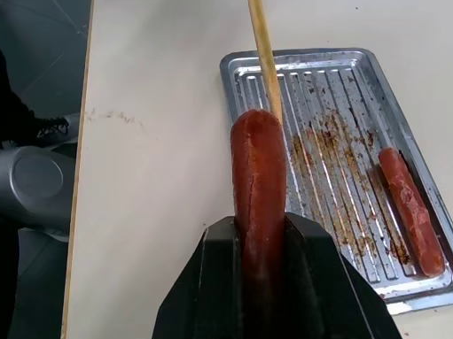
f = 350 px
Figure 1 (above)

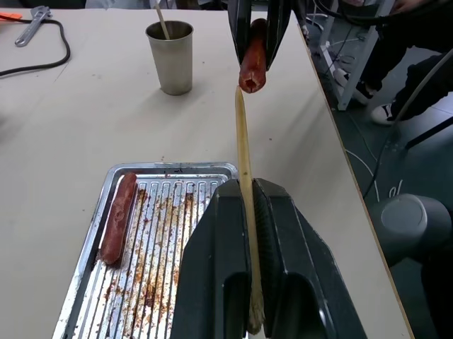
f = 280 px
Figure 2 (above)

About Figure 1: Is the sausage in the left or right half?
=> right
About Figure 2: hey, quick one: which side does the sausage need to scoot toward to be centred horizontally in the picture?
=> right
